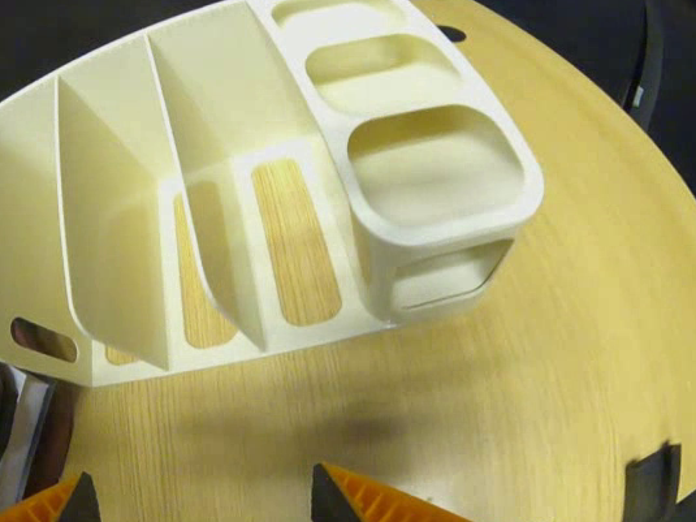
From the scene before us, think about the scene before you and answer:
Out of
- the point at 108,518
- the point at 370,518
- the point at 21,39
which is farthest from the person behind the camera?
the point at 21,39

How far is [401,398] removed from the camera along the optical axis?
0.283 m

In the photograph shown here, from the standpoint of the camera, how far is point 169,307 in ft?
1.085

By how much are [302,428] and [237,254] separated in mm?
164

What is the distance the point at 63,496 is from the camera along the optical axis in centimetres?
9.2

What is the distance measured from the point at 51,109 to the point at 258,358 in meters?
0.289

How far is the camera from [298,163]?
1.271ft

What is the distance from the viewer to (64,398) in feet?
0.930

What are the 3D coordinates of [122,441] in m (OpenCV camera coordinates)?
(-0.173, 0.169, 0.275)

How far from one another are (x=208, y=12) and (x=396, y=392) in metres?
0.336

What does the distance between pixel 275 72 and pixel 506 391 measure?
0.326 meters

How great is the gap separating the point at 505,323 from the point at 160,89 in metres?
0.304

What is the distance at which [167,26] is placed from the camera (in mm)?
247

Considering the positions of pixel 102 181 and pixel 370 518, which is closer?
pixel 370 518

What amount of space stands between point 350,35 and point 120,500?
16.72 inches

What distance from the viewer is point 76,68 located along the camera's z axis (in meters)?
0.242

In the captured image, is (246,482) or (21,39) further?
(21,39)

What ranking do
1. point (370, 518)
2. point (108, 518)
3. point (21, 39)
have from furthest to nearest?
point (21, 39), point (108, 518), point (370, 518)

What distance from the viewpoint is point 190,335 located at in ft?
1.044

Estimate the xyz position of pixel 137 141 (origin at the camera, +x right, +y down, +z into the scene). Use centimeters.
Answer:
(-18.0, -13.0, 33.5)

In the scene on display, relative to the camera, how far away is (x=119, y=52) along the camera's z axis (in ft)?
0.815

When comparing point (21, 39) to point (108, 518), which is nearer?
point (108, 518)

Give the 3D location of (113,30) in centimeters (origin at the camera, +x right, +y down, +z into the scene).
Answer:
(-27.0, -37.5, 43.0)
